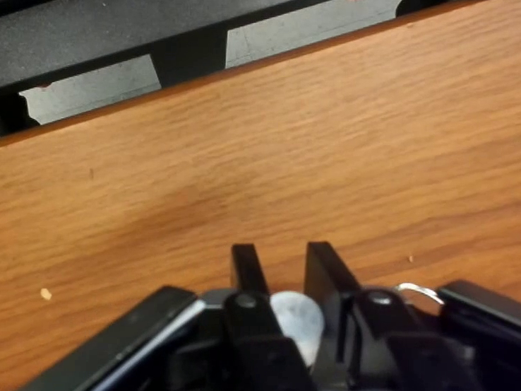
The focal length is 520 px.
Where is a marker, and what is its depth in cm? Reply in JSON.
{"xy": [300, 321], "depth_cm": 14.9}
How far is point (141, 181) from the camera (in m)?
0.230
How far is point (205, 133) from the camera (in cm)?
22.9
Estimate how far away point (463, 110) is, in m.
0.227
